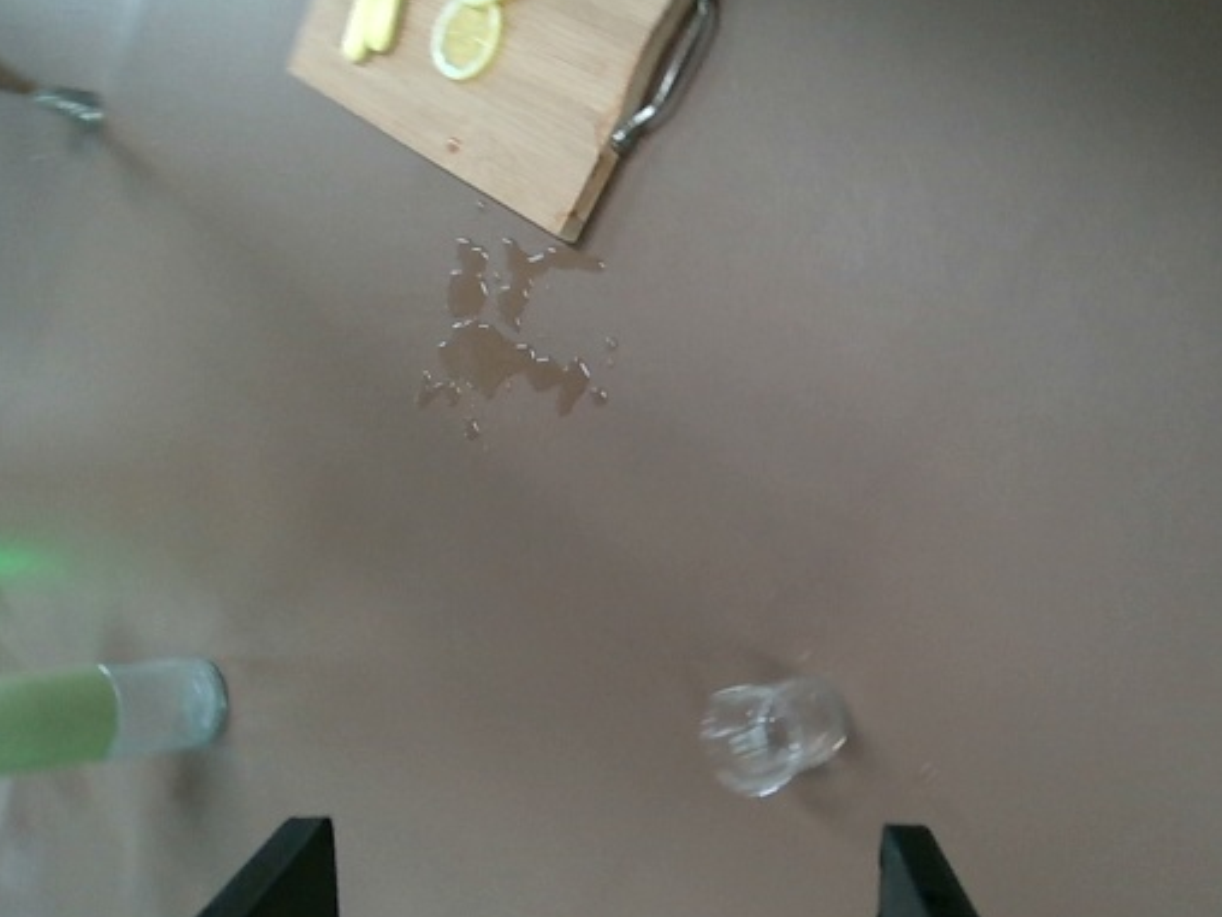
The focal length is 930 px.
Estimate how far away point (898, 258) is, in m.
0.457
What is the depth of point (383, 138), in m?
0.672
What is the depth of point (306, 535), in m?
0.697
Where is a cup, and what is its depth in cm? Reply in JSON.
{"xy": [775, 730], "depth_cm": 47.5}
